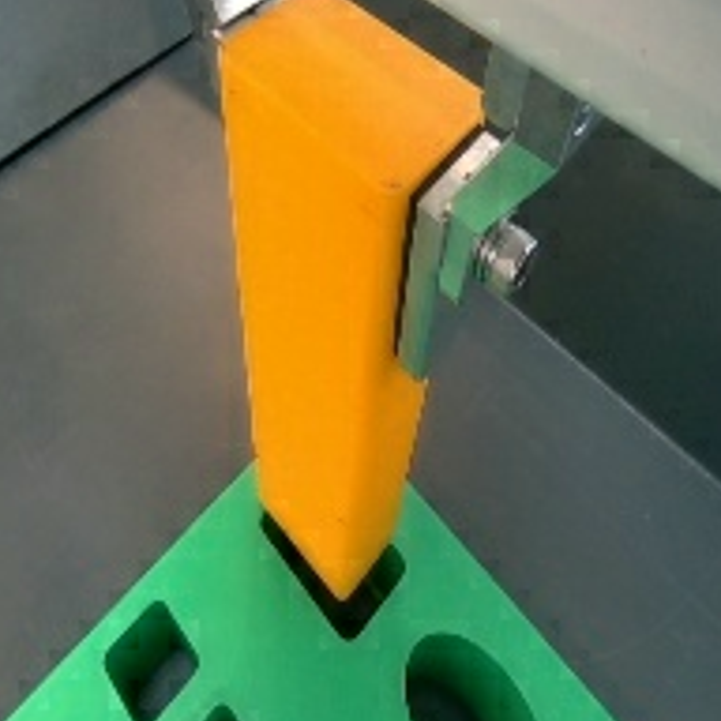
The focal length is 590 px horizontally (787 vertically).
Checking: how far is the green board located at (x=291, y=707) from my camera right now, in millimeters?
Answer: 205 millimetres.
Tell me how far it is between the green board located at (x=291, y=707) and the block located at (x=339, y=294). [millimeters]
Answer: 132 millimetres.
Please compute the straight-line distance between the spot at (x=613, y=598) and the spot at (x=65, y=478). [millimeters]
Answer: 275 millimetres.
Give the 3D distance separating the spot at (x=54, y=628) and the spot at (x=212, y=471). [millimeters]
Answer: 91 millimetres.
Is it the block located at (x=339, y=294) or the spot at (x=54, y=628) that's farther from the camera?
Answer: The spot at (x=54, y=628).
